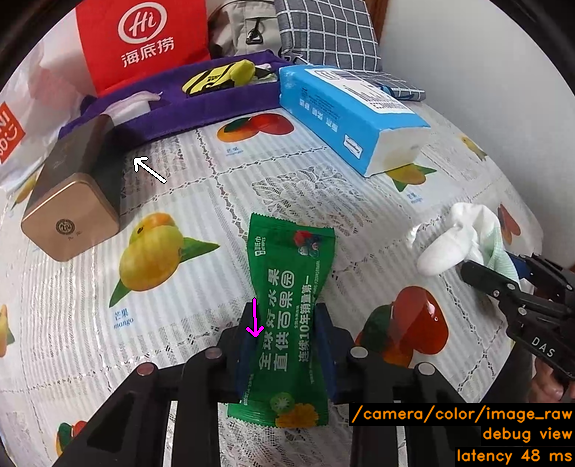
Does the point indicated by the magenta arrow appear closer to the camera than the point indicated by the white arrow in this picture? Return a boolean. True
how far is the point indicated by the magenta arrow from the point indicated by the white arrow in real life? Around 219 mm.
